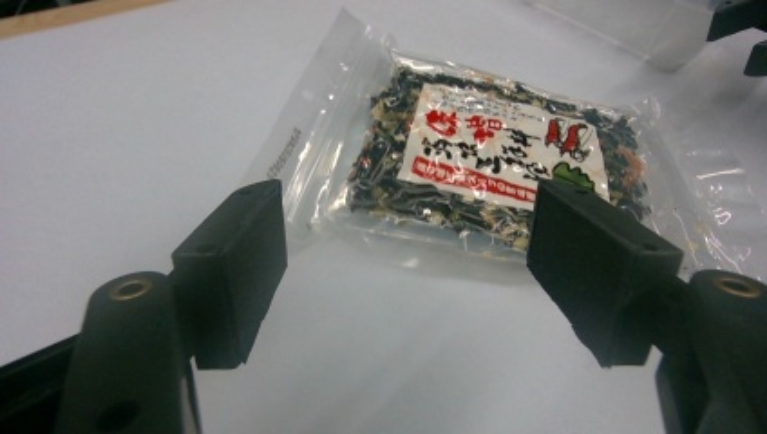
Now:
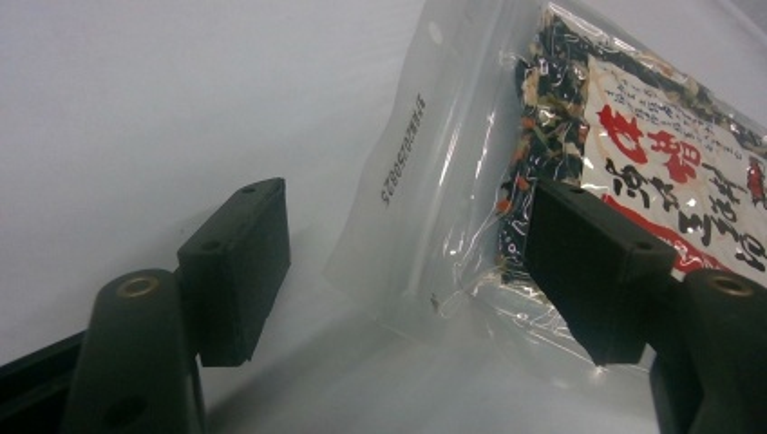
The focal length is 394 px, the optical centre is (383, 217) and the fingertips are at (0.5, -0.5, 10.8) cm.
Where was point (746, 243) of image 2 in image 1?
[531, 168]
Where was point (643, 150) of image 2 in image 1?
[454, 129]
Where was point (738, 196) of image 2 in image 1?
[532, 142]
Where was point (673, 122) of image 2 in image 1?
[484, 108]
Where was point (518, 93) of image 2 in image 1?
[369, 115]
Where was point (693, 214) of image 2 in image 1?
[488, 157]
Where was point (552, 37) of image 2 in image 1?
[396, 79]
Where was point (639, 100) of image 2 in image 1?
[460, 101]
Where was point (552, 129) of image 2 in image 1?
[390, 129]
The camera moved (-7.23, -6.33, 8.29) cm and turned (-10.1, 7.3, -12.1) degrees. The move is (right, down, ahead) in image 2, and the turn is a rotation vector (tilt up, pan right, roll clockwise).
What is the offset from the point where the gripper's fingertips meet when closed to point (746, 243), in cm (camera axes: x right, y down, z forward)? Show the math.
Match in image 1: (531, 168)
Lens distortion: small
Without the rotation = (531, 168) rotated by (10.1, -7.3, 12.1) degrees = (494, 126)
Parallax in x = 494 - 746 = -252 px
Pixels from centre = 494 - 383 = 111 px
Depth = (focal length × move right - pixels from centre × move ahead) / parallax = (394 × (-7.23) - 111 × 8.29) / (-252) = (-2848.62 - 920.19) / (-252) = -3768.81 / (-252) = 15.0 cm
Right of the camera ≈ 14.0 cm
Down from the camera ≈ 1.0 cm
Offset = (right, down, depth) - fingertips = (14.0, 1.0, 15.0) - (0.5, -0.5, 10.8) = (13.5, 1.5, 4.2) cm
Would the fingertips close on that exact spot? no
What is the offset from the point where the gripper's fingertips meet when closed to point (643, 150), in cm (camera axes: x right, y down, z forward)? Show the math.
Match in image 1: (454, 129)
Lens distortion: small
Without the rotation = (454, 129) rotated by (10.1, -7.3, 12.1) degrees = (431, 68)
Parallax in x = 431 - 643 = -212 px
Pixels from centre = 431 - 383 = 48 px
Depth = (focal length × move right - pixels from centre × move ahead) / parallax = (394 × (-7.23) - 48 × 8.29) / (-212) = (-2848.62 - 397.92) / (-212) = -3246.54 / (-212) = 15.3 cm
Right of the camera = (x - centre x) × depth / focal length = (643 - 383) × 15.3 / 394 = 10.1 cm
Down from the camera = (y - centre y) × depth / focal length = (150 - 217) × 15.3 / 394 = -2.6 cm
Offset = (right, down, depth) - fingertips = (10.1, -2.6, 15.3) - (0.5, -0.5, 10.8) = (9.6, -2.1, 4.5) cm
Would the fingertips close on that exact spot? no
